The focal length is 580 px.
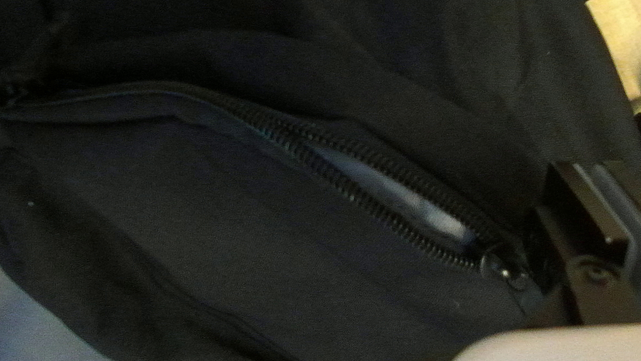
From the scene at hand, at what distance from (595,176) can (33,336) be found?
66.0 cm

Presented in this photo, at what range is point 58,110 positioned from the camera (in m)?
0.225

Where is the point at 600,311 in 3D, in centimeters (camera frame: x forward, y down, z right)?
(10.1, 2.4, 5.0)

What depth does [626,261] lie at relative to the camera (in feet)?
0.381

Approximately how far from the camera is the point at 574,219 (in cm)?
13.4

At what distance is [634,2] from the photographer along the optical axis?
22.4cm

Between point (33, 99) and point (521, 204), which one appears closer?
point (521, 204)

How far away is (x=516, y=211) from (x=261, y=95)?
3.44 inches

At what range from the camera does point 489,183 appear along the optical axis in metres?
0.164

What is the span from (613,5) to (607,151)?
6.5 cm

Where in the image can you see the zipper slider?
(502,267)

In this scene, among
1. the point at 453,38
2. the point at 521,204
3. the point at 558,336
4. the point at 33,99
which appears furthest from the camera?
the point at 33,99

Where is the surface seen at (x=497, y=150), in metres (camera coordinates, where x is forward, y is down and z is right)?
(0.165, -0.009, 0.052)

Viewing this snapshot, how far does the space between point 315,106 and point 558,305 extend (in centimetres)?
9.5

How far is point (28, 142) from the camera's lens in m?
0.240

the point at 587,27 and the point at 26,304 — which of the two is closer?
the point at 587,27

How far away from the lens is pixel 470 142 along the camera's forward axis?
0.544ft

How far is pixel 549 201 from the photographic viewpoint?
0.149 metres
